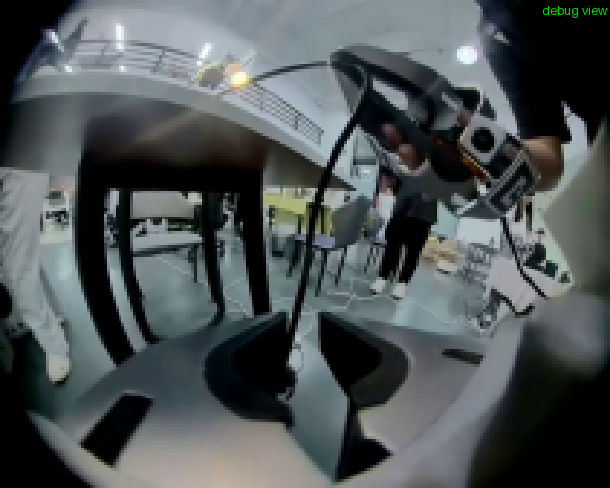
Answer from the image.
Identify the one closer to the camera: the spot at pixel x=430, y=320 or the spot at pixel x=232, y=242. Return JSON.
{"result": "spot at pixel x=430, y=320"}
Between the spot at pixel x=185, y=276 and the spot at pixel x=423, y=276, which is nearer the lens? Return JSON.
{"result": "spot at pixel x=185, y=276"}
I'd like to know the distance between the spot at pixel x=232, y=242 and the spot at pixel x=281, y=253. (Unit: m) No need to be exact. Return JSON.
{"result_m": 0.9}
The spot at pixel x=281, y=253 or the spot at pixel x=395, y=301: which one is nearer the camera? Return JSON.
{"result": "spot at pixel x=395, y=301"}
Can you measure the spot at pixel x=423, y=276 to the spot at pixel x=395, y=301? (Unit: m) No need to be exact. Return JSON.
{"result_m": 1.2}
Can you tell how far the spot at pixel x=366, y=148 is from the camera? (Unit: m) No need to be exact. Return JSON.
{"result_m": 4.1}
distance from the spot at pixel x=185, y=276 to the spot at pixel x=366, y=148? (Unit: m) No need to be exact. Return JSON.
{"result_m": 5.5}
